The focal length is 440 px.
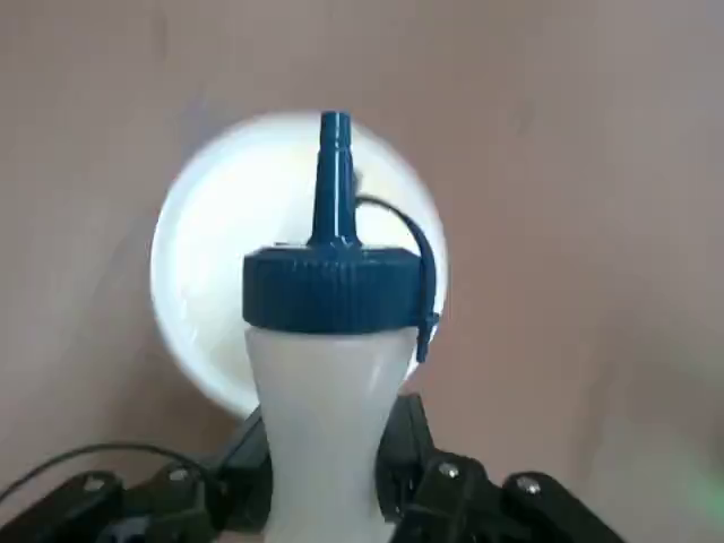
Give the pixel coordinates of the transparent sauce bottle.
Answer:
(332, 422)

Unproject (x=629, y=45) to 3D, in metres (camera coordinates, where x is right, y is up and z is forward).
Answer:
(0.265, 0.232, 0.435)

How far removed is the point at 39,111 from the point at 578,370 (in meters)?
0.425

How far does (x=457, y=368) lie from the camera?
329 millimetres

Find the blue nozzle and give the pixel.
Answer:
(336, 187)

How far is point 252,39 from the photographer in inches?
10.93

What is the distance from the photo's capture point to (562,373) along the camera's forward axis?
37.3cm

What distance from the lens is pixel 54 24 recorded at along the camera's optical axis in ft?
0.767

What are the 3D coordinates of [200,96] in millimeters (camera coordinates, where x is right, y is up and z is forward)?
(-99, 108, 262)

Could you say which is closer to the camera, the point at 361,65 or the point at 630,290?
the point at 361,65

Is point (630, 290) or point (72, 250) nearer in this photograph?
point (72, 250)

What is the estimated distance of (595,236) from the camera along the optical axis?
1.310ft

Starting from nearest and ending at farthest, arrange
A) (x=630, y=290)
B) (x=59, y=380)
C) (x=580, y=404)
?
(x=59, y=380)
(x=580, y=404)
(x=630, y=290)

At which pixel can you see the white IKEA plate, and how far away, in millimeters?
[205, 266], 247 millimeters

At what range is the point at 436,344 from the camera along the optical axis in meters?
0.322

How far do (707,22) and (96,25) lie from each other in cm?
61.3

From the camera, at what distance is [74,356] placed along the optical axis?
0.229 meters

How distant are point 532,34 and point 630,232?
0.207m

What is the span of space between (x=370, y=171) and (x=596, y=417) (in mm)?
299

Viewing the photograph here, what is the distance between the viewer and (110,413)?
23.5cm
